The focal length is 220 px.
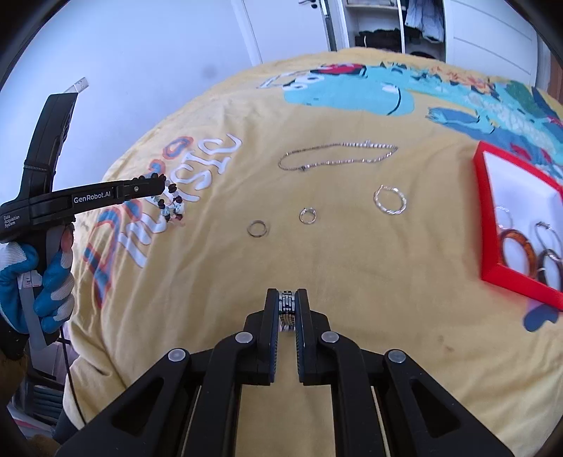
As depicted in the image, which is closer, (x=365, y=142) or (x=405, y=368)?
(x=405, y=368)

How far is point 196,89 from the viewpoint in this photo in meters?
1.402

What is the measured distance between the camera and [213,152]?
14.19 inches

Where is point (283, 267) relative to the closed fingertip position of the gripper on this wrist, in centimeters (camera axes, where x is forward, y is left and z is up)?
(8.0, 0.4, 1.0)

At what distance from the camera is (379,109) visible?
0.342 meters

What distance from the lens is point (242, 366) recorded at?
0.069 metres

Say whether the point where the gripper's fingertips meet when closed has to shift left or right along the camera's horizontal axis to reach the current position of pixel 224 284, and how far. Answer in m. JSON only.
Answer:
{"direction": "left", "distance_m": 0.063}

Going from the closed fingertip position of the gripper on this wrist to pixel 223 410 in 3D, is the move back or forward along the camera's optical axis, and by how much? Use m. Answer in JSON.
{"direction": "back", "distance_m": 0.085}

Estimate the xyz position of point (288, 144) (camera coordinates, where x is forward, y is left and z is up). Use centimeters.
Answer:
(32.4, -0.3, 15.3)

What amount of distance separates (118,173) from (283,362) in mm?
661

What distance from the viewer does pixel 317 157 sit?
0.289 m

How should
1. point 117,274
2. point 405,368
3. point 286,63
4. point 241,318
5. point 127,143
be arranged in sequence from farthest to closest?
point 127,143, point 286,63, point 117,274, point 241,318, point 405,368

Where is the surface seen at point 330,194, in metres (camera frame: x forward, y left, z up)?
(0.247, -0.052, 0.053)

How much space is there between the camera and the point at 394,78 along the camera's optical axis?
44.6 centimetres

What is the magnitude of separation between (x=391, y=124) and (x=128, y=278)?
0.470 metres

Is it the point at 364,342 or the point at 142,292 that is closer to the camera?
the point at 364,342

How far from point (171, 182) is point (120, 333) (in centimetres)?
25.9

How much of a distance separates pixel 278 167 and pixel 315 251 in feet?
0.485

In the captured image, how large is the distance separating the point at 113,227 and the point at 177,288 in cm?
23.4

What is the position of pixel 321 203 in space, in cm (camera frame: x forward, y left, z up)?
(24.4, -3.9, 4.2)

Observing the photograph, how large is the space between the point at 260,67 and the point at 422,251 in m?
1.110

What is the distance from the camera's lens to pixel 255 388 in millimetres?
149

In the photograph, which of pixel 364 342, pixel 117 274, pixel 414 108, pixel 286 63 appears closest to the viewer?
pixel 364 342

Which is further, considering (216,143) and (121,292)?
(216,143)

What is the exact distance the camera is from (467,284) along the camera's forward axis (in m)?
0.151

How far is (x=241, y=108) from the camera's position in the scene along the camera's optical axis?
458mm

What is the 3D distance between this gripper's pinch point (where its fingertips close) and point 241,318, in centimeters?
7.8
